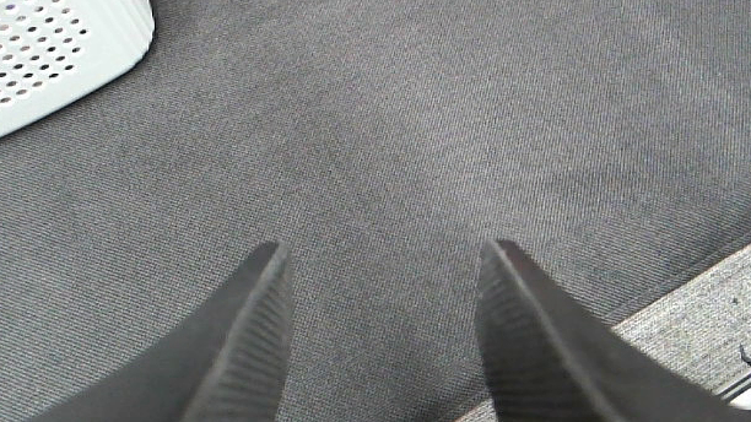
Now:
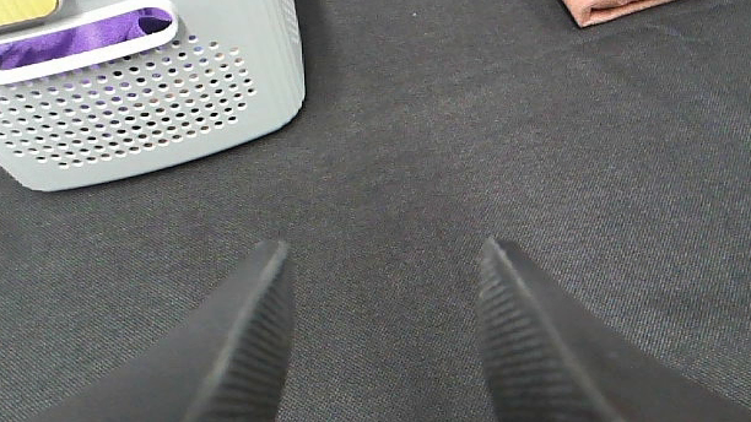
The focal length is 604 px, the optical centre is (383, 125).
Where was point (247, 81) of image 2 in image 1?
[75, 22]
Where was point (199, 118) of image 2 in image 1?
[27, 74]
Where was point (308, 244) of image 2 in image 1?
[191, 193]
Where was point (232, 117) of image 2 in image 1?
[69, 66]
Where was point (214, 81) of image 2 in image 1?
[32, 29]
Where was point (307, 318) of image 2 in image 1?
[204, 273]
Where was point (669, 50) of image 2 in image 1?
out of view
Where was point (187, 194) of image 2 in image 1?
[37, 161]
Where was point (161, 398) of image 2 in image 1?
on the gripper
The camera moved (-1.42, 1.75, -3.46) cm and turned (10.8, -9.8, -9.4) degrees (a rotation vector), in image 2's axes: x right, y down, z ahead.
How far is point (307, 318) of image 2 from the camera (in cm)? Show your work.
Match in image 1: (204, 273)
Lens distortion: small
With the camera's turn undone = (204, 273) rotated by (-10.8, 9.8, 9.4) degrees = (273, 368)
Shift in y = 368 − 318 = 50 px
Pixels from centre = 368 − 125 = 243 px
Depth = (focal length × move down − pixels from centre × move ahead) ÷ shift = (604 × 1.75 − 243 × (-3.46)) ÷ 50 = (1057 − (-840.78)) ÷ 50 = 1897.78 ÷ 50 = 38.0 cm
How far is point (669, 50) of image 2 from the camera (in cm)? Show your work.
Match in image 1: out of view, so can't triangulate
Estimated depth ≈ 48.5 cm
